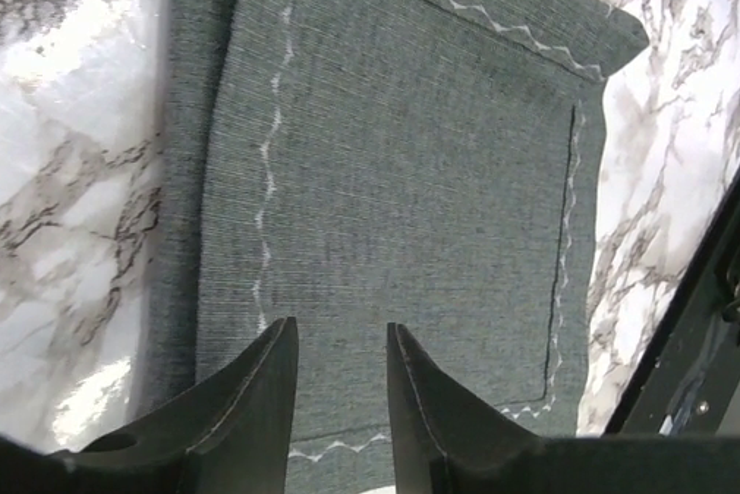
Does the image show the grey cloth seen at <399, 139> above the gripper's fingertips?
yes

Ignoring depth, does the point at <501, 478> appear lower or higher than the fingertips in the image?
lower

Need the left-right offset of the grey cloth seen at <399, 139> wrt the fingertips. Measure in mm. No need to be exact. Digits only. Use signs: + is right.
+22

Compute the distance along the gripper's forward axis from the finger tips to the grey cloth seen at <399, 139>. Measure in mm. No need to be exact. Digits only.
116

